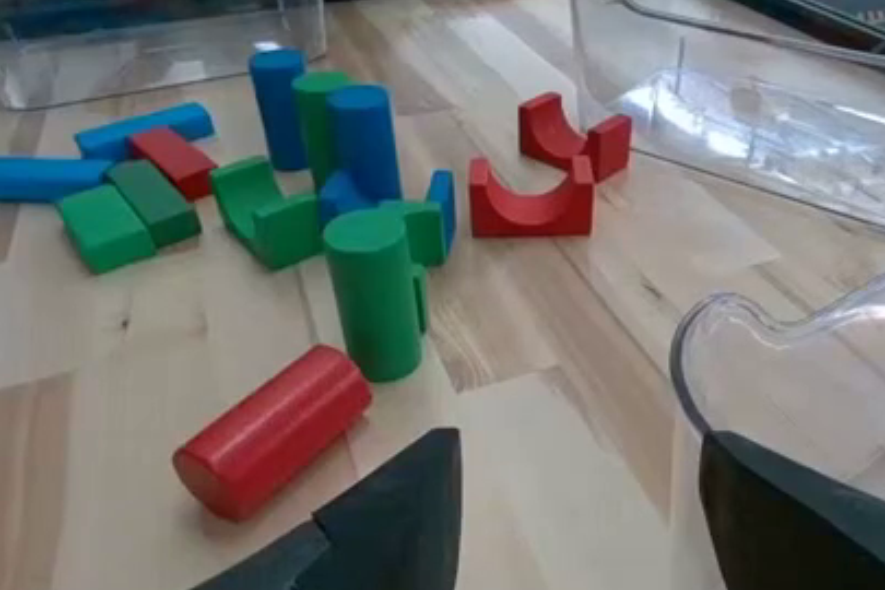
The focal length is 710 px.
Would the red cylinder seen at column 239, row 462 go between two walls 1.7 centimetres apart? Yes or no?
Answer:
no
